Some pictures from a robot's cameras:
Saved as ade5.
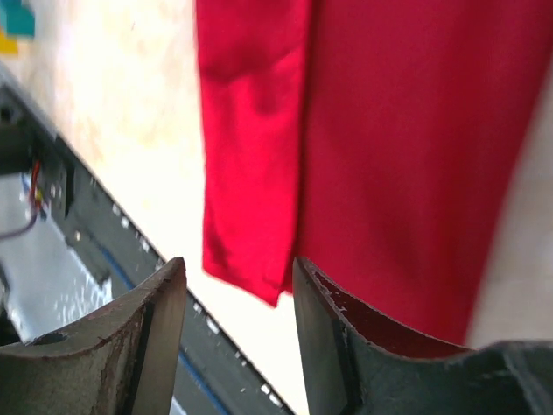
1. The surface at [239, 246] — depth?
about 22.7 cm
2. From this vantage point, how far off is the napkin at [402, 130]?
about 15.3 cm
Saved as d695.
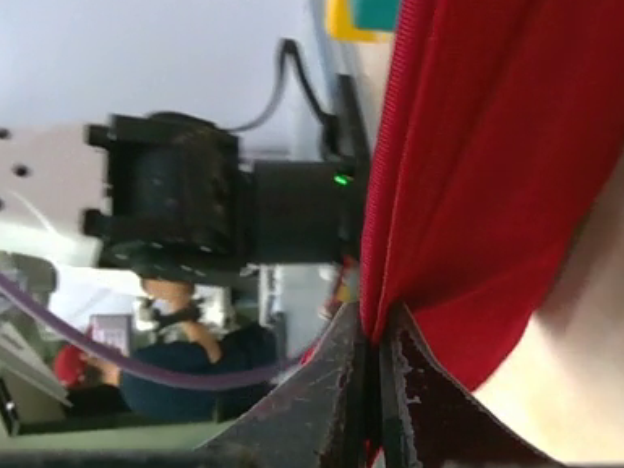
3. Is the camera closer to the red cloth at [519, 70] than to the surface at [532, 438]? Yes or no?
yes
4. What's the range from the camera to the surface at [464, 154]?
about 13.1 cm
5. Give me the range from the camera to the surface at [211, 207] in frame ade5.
about 23.2 cm
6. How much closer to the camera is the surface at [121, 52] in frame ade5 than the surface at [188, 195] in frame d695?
10.1 cm
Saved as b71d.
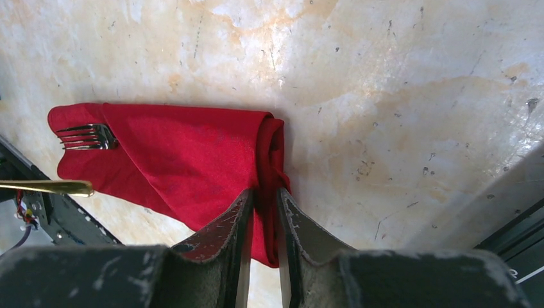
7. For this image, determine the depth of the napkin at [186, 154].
about 18.0 cm
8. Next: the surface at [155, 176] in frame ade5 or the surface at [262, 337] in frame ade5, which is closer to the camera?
the surface at [262, 337] in frame ade5
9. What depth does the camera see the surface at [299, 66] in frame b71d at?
about 13.5 cm
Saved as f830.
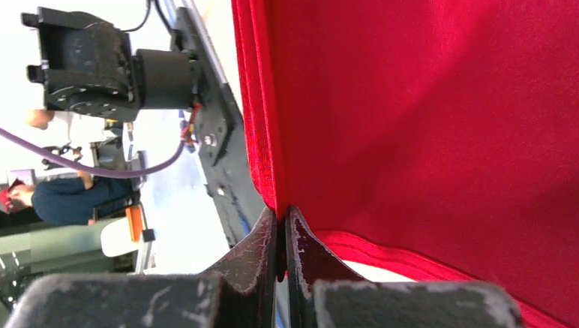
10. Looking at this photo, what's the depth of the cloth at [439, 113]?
about 14.4 cm
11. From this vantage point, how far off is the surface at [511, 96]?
about 12.5 cm
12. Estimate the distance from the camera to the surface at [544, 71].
about 11.8 cm
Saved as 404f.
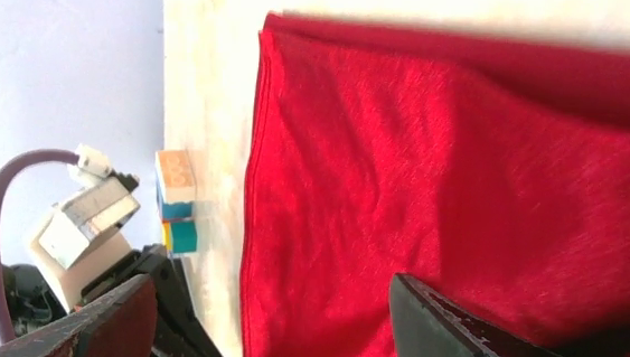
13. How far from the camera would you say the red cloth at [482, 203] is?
about 11.9 cm
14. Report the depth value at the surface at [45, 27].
about 60.2 cm
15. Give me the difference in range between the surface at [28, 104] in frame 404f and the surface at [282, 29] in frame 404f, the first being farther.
about 42.3 cm
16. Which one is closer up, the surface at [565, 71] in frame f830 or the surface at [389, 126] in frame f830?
the surface at [565, 71] in frame f830
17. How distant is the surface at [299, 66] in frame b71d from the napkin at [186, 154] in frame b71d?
about 9.3 cm
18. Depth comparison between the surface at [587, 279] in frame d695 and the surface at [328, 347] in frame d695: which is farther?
the surface at [587, 279] in frame d695
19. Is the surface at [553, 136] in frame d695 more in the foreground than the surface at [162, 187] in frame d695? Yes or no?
yes
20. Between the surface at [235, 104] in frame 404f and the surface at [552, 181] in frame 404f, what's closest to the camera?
the surface at [552, 181] in frame 404f
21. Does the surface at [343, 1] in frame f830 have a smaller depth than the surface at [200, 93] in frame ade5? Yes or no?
yes
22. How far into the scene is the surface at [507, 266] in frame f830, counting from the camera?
about 13.3 cm
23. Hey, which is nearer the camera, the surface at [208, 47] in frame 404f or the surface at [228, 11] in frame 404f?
the surface at [228, 11] in frame 404f
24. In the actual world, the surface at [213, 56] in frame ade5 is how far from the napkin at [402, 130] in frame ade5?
about 11.0 cm
